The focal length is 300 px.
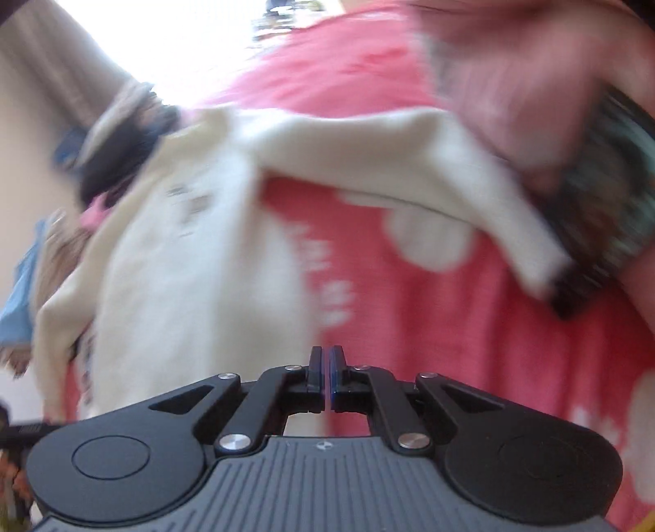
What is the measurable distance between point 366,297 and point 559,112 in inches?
7.84

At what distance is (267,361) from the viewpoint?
23.0cm

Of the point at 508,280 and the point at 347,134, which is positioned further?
the point at 347,134

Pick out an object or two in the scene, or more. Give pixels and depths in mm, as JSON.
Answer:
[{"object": "sweater", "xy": [184, 287], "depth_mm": 319}, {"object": "dark cuff", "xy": [569, 295], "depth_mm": 160}, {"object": "blanket", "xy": [450, 327], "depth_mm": 207}]

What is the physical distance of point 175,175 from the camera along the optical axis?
1.589 feet

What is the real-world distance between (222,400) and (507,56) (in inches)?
9.80

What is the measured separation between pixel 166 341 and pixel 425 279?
272mm

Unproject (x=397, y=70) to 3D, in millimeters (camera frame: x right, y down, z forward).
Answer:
(115, -340, 395)

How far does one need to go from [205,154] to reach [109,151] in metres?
0.281

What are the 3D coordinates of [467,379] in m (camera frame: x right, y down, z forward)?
(0.095, 0.065, 0.182)

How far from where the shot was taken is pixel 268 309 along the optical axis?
0.799 feet

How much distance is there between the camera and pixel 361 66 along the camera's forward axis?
0.442 m

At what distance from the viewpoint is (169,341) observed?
298 millimetres

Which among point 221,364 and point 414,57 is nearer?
point 221,364

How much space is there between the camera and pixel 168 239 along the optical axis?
1.290ft

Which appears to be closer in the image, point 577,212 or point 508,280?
point 577,212

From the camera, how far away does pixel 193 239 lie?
35.3cm

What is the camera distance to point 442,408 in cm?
6.7
